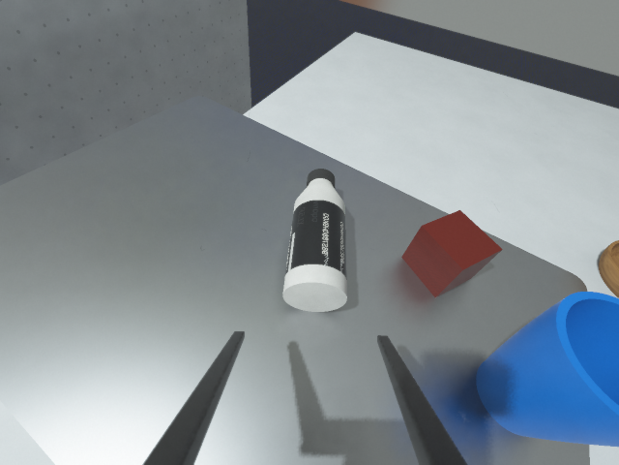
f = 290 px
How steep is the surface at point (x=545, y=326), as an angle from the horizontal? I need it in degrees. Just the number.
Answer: 87
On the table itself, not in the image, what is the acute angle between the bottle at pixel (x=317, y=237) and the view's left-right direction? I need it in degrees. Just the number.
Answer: 87
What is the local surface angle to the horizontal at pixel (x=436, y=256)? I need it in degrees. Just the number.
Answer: 90
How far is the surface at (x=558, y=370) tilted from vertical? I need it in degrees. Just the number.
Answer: 2
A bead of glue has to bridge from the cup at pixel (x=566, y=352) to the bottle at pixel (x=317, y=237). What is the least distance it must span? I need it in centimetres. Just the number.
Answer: 10.9
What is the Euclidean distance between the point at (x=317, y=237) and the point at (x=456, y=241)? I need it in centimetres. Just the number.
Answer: 11.8
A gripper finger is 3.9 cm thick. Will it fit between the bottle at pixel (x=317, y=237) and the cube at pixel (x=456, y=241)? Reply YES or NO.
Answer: YES
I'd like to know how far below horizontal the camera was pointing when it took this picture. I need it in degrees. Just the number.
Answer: 51
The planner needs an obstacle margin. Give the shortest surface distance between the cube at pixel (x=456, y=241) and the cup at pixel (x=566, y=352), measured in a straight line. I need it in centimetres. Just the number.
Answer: 5.2
